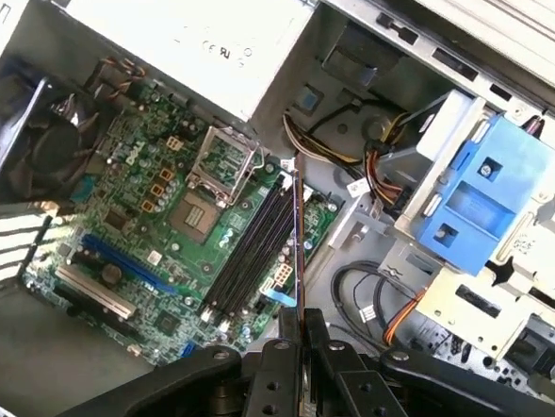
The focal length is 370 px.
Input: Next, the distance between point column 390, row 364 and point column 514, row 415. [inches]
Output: 1.3 in
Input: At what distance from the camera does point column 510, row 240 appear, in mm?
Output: 217 mm
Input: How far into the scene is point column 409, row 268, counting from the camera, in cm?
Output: 32.2 cm
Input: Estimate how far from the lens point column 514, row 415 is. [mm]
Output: 79 mm
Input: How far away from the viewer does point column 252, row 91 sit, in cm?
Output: 22.0 cm
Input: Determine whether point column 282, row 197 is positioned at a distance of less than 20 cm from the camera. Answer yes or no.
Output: no
